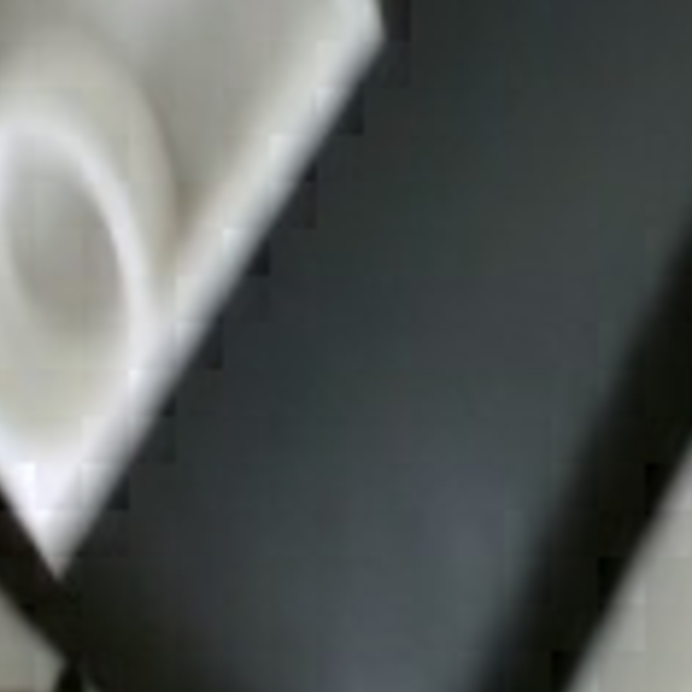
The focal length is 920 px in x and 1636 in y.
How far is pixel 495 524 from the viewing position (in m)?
0.183

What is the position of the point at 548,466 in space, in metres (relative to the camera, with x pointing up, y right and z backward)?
(-0.013, 0.040, -0.181)

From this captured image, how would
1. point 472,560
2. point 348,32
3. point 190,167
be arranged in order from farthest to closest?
point 472,560 > point 190,167 > point 348,32

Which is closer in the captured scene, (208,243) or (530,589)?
(208,243)

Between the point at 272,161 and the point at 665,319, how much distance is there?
82 millimetres

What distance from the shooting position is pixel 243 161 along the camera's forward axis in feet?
0.482

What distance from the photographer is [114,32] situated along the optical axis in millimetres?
161

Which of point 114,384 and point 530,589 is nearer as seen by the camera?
point 114,384

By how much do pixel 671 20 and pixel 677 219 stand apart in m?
0.022

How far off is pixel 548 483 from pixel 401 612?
0.107ft

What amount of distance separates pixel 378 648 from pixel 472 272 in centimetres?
4.8

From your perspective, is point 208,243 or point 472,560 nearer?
point 208,243

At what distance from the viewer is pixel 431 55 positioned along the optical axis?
164 mm

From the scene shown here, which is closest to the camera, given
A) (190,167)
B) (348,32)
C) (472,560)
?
(348,32)

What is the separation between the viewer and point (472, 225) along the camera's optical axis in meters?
0.171

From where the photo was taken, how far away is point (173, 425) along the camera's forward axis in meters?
0.178

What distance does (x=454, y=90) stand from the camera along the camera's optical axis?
0.166m

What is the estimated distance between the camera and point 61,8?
0.160m

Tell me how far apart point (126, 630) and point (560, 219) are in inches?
3.75

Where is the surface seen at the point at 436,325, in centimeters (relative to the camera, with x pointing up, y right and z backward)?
(0.2, 1.7, -17.5)

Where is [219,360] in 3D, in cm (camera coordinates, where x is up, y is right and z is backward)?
(-0.1, -2.3, -17.6)

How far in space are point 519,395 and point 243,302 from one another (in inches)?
2.11

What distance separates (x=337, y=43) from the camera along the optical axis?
0.135m
